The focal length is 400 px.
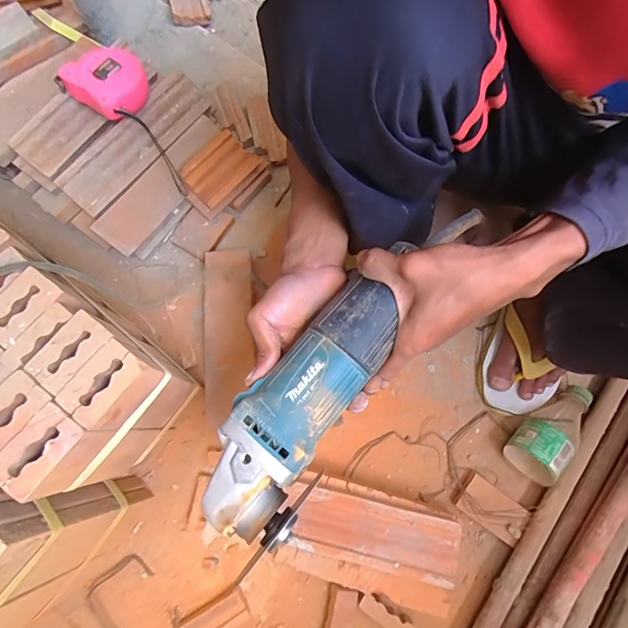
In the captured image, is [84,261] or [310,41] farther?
[84,261]

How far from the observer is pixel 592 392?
506mm

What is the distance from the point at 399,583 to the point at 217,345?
33.3 cm

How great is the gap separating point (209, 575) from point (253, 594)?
0.188ft

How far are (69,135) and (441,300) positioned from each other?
0.532 m

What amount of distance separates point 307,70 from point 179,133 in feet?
1.404

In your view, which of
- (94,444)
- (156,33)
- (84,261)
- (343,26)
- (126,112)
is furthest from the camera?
(156,33)

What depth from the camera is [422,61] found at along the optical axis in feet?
0.578

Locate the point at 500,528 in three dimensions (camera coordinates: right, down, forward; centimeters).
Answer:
(21.7, 24.9, 46.7)

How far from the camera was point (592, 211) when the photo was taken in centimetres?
25.8

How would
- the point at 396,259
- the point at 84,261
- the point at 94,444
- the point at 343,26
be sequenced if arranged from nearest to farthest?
1. the point at 343,26
2. the point at 396,259
3. the point at 94,444
4. the point at 84,261

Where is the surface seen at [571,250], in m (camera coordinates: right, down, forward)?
(0.167, -0.041, 0.260)

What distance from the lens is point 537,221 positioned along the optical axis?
283mm

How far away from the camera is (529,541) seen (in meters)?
0.446

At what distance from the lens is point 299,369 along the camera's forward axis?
282 mm

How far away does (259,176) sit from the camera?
0.586m

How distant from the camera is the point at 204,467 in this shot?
500 millimetres

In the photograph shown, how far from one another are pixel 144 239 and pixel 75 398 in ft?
0.994

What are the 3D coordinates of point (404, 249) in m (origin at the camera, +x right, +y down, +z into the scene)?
(0.070, -0.049, 0.308)

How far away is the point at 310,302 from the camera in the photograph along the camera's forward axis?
0.322 metres

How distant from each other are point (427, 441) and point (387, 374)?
244mm

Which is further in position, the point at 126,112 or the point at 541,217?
the point at 126,112

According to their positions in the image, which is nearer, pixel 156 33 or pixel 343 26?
pixel 343 26
